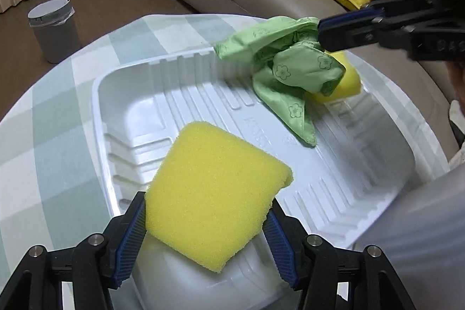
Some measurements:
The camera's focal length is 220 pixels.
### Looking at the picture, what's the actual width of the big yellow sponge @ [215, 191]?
About 5.9cm, judging by the image.

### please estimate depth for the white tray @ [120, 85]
The camera is 16.8cm from the white tray @ [120, 85].

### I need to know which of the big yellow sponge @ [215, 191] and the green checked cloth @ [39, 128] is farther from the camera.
The green checked cloth is further.

